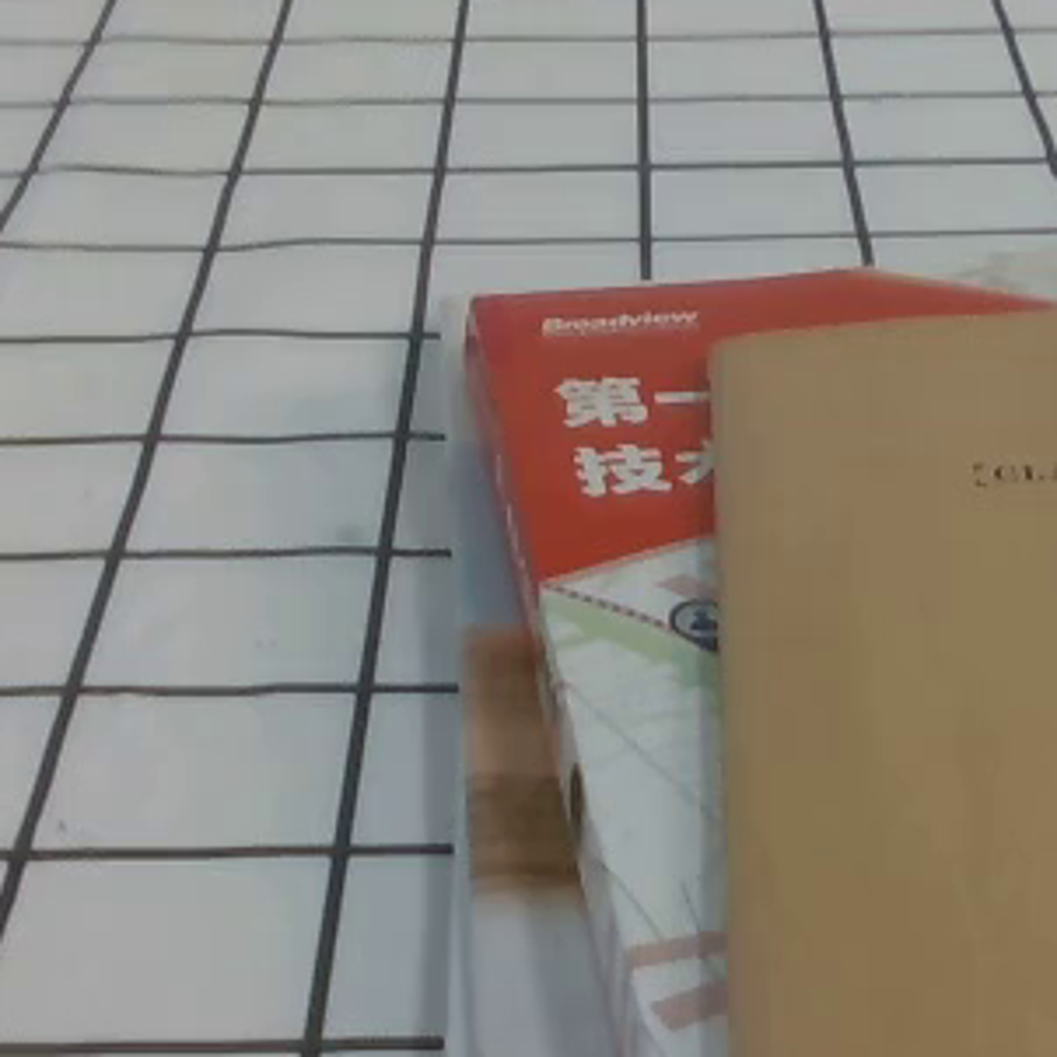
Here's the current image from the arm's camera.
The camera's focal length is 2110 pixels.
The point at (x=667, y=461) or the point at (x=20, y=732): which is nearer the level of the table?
the point at (x=20, y=732)
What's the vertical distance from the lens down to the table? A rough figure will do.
22 centimeters
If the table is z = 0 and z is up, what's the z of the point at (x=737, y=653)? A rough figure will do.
3 centimeters
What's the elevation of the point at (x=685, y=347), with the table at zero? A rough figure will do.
2 centimeters
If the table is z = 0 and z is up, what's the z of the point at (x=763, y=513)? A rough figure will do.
3 centimeters
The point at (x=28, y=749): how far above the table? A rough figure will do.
0 centimeters
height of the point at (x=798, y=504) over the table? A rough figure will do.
3 centimeters
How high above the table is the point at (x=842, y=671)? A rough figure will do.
3 centimeters
